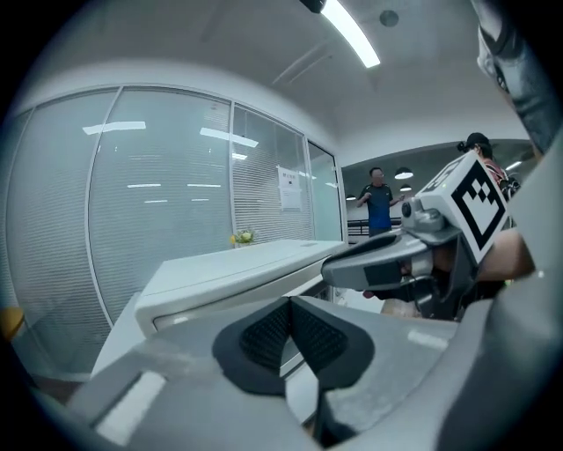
what is distance between the spot at pixel 329,221 and the spot at pixel 337,210
Give it in inches. Answer in JSON.

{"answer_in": 14.0}

Figure out whether the spot at pixel 212,265 or the spot at pixel 329,221 is nearer the camera. Answer in JSON.

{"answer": "spot at pixel 212,265"}

Tell me the distance between the camera and the spot at pixel 337,210. Give it in inches. Answer in JSON.

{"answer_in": 90.8}

how far apart the spot at pixel 225,149 and the spot at pixel 290,263
Give it in inches. Answer in JSON.

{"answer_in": 47.5}

